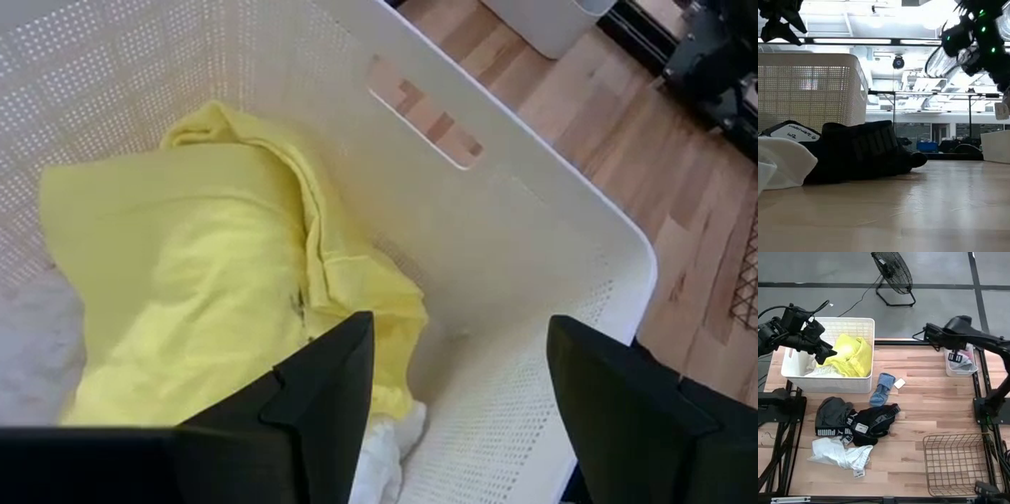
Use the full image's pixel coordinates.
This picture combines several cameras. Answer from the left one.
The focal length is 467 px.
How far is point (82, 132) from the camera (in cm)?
26.1
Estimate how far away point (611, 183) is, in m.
0.565
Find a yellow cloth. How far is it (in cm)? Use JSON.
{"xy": [205, 273], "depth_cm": 22.8}
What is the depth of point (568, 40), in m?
0.573
